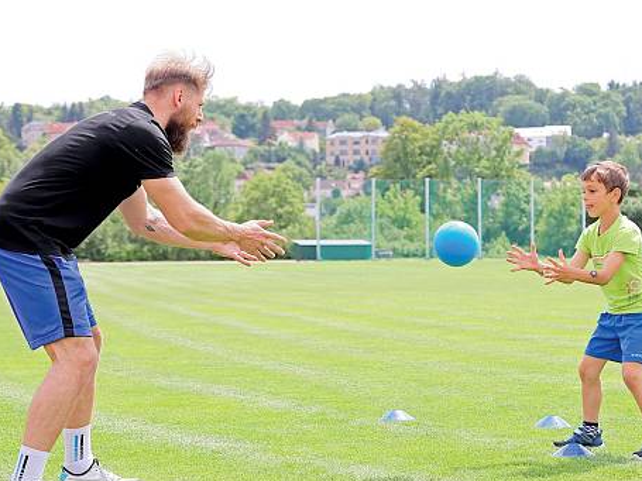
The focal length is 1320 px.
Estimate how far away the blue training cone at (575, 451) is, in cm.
898.4
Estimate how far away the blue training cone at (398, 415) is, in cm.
1064.5
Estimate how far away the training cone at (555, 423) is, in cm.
1031.2
